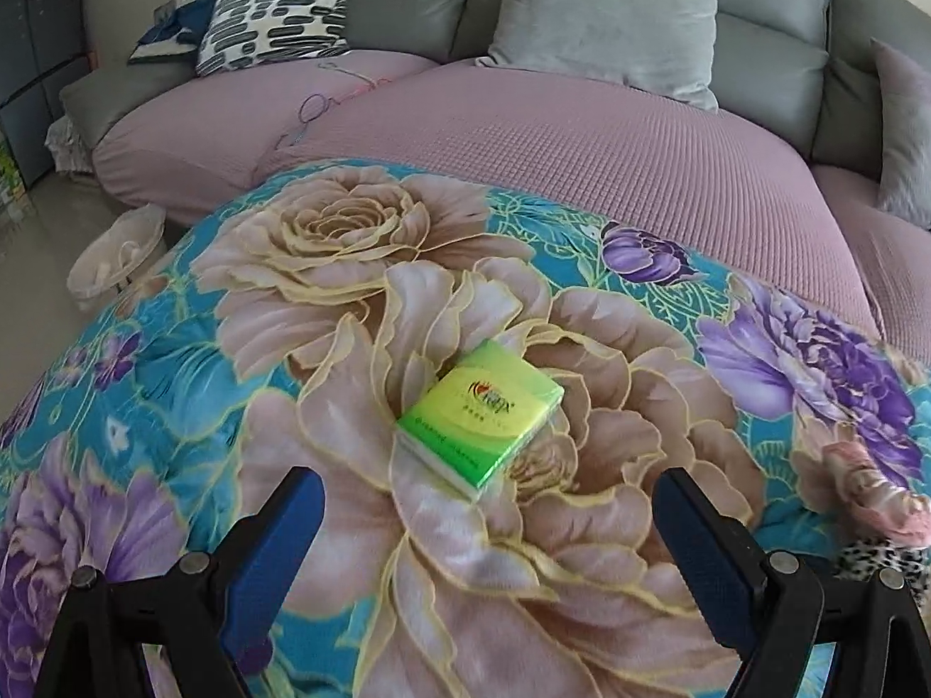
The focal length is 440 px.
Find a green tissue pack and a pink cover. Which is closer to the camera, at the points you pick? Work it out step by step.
Green tissue pack: at (480, 414), depth ~ 18.7 cm
Pink cover: at (557, 148), depth ~ 41.4 cm
Compare the depths: 18.7 < 41.4
Closer to the camera: green tissue pack
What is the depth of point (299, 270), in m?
0.268
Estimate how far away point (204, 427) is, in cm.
19.4
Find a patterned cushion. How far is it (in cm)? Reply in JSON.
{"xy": [278, 18], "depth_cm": 69.3}
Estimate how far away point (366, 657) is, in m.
0.140
